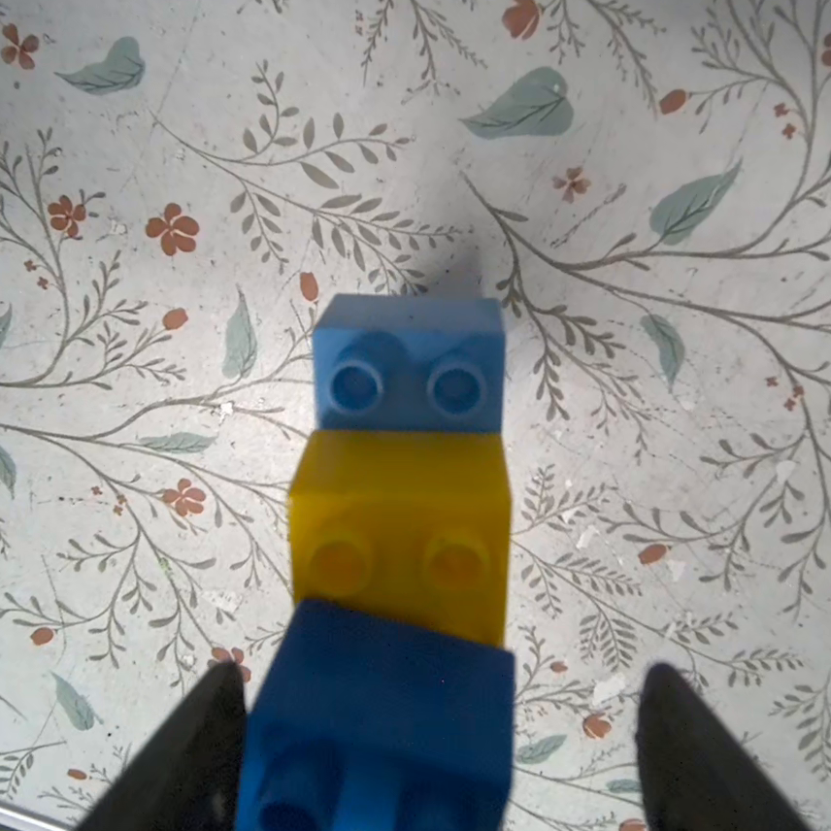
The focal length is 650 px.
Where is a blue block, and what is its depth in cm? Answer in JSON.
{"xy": [382, 720], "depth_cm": 7.8}
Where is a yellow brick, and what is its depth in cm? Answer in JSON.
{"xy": [394, 498], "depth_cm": 9.0}
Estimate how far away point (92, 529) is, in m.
0.254
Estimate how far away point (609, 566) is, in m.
0.250
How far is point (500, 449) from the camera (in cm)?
10.1
